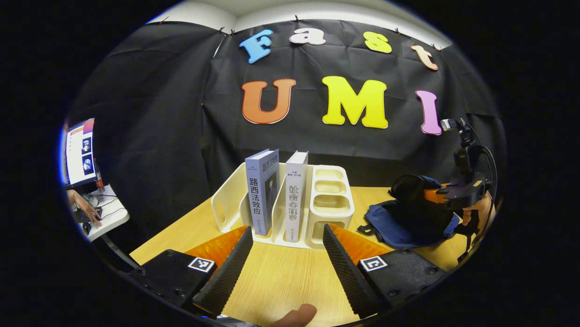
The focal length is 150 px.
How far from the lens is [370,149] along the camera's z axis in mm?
639

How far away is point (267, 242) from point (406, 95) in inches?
36.76

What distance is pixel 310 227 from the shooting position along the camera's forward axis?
11.15 inches

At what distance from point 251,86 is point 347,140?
58.4cm

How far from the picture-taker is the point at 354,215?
1.458 feet

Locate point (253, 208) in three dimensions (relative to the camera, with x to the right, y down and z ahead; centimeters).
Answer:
(-8.5, 11.9, 32.4)

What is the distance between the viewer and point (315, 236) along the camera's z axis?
28.6cm

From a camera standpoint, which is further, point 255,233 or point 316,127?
point 316,127

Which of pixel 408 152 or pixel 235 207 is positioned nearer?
pixel 235 207

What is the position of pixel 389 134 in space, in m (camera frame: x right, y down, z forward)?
(0.489, -0.160, 0.598)

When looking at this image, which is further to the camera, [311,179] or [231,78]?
[231,78]

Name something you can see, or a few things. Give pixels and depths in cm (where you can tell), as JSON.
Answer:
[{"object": "blue-grey book", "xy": [263, 195], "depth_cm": 32.4}, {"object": "cream bookshelf", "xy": [329, 204], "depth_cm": 31.6}, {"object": "white book", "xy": [296, 200], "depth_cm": 28.6}, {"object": "wooden table", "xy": [278, 279]}, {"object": "monitor", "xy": [80, 153]}, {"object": "blue schoolbag", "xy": [404, 223], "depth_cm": 30.6}]

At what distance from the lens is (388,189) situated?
637mm

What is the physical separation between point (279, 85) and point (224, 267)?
2.573 ft

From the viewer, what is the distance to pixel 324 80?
608 millimetres

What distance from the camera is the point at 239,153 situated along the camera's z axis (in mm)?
762

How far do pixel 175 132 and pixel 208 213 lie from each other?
519mm

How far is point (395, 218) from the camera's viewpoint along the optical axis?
34.4 centimetres
